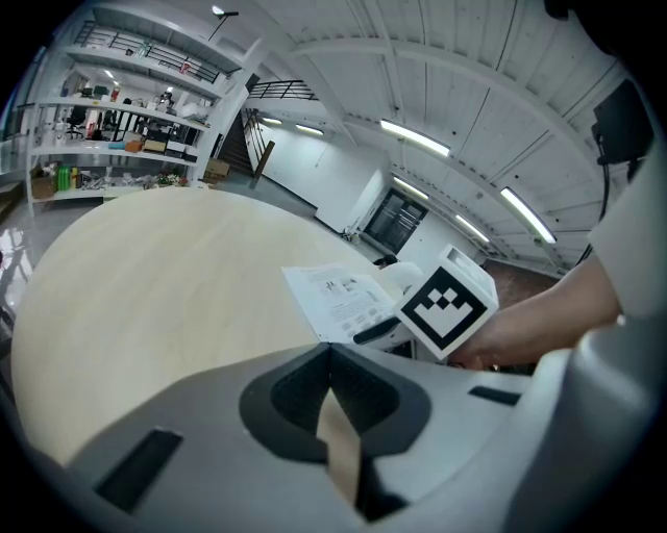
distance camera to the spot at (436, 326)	4.3 in
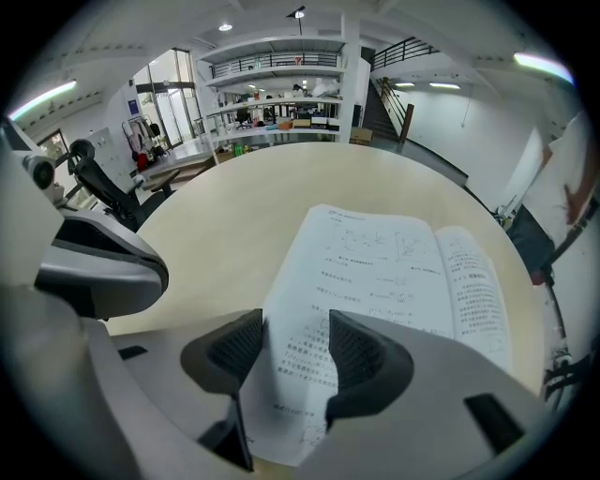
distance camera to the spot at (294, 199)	8.7 in
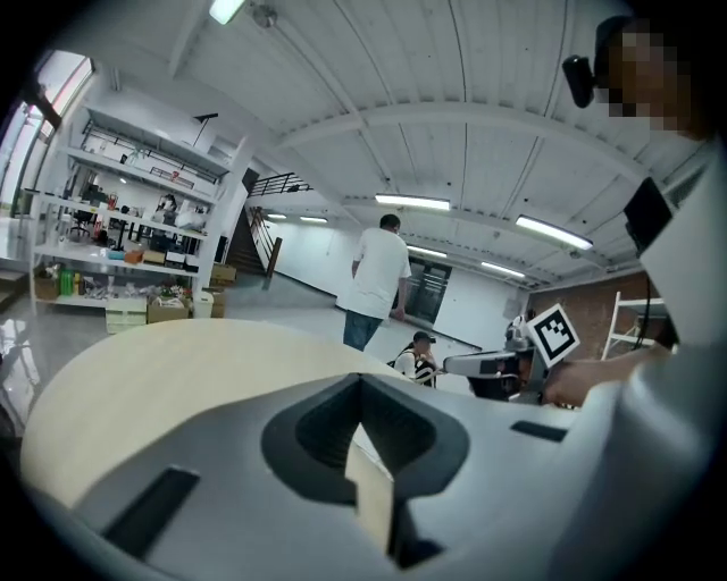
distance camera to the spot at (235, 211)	136.1 in
